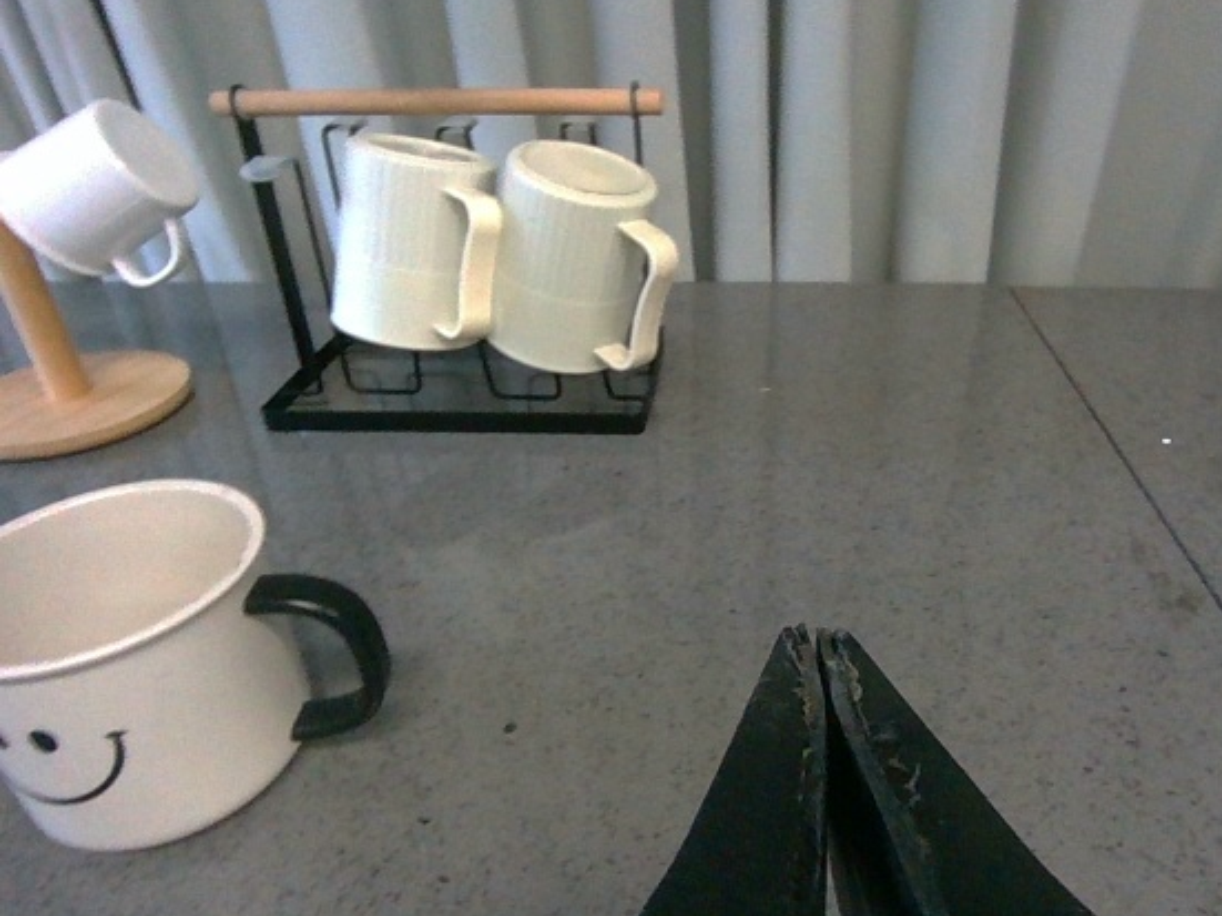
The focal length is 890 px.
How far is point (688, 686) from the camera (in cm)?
33.4
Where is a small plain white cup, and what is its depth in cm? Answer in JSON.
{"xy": [422, 218], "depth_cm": 42.9}
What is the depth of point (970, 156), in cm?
65.8
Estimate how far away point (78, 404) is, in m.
0.518
